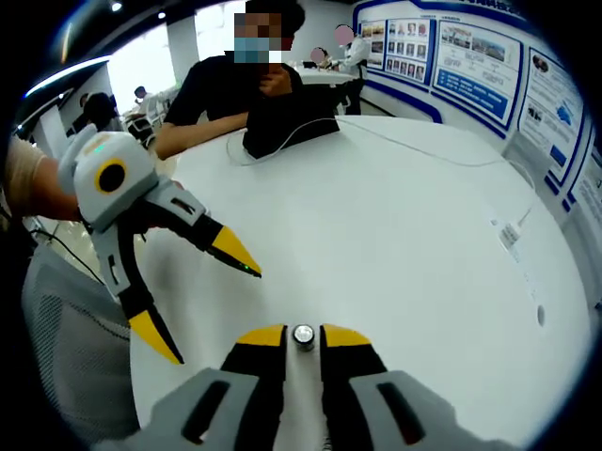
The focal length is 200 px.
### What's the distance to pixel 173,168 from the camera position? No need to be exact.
Maybe 0.37 metres.

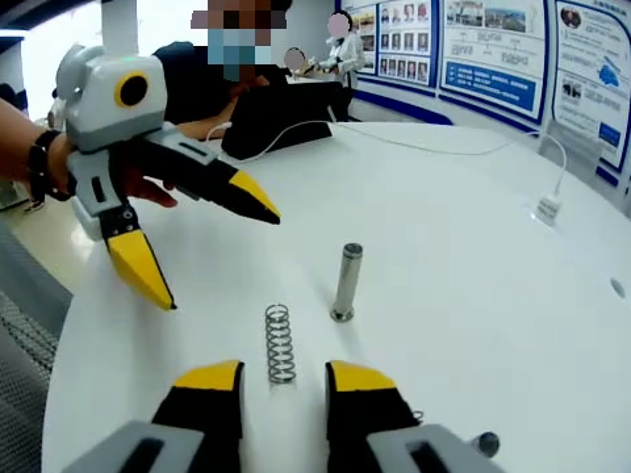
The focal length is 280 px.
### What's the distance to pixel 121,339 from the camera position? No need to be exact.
Maybe 0.15 metres.

